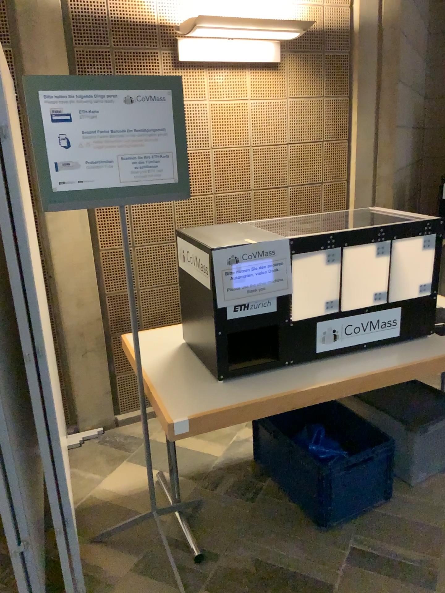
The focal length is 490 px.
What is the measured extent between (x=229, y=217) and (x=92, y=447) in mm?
1538

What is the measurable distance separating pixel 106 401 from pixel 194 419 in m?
1.41

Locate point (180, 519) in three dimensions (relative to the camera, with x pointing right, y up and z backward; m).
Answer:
(-0.18, -1.00, -2.16)

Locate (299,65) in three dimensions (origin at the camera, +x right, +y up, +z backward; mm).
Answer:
(456, 1325, -2906)

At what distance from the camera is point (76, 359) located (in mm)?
2787

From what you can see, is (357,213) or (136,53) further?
(357,213)

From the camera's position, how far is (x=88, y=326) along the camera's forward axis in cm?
275

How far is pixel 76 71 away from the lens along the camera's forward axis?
7.93 ft

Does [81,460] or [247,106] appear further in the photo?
[247,106]

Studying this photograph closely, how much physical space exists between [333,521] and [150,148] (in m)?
1.69

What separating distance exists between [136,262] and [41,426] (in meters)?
1.41

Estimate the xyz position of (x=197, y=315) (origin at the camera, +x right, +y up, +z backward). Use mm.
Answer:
(-103, -105, -2068)

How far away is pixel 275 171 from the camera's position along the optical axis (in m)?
3.01

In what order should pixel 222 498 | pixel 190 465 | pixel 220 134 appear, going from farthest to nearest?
pixel 220 134, pixel 190 465, pixel 222 498

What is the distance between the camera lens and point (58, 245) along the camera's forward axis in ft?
8.50

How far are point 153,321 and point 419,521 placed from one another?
168 cm

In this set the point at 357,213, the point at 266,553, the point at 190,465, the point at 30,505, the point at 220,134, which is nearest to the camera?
the point at 30,505

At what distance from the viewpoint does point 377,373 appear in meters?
1.92

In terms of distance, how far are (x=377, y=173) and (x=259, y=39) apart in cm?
126

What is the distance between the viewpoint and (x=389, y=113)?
10.5 feet

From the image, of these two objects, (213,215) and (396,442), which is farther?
(213,215)

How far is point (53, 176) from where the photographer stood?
5.10 feet

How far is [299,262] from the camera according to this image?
1.84m
